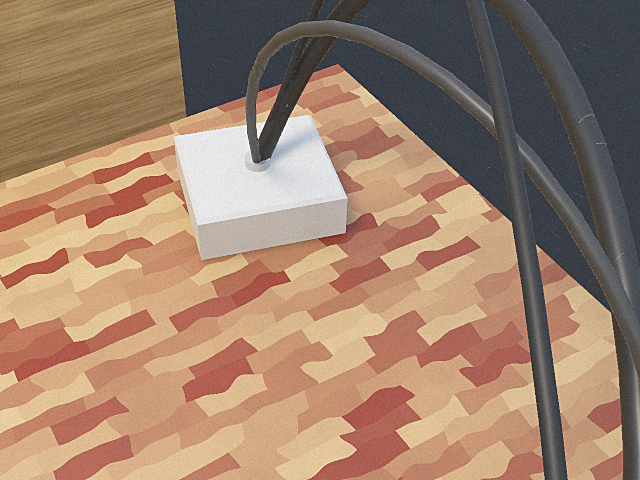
For this image, determine the depth of the surface at x=299, y=89. Report lengths in cm. Round it.
~47 centimetres
For this image, determine the depth of the surface at x=316, y=10. Report lengths in cm. Round it.
~44 centimetres
For this image, determine the depth of the surface at x=350, y=367. Report lengths in cm. Round it.
~44 centimetres
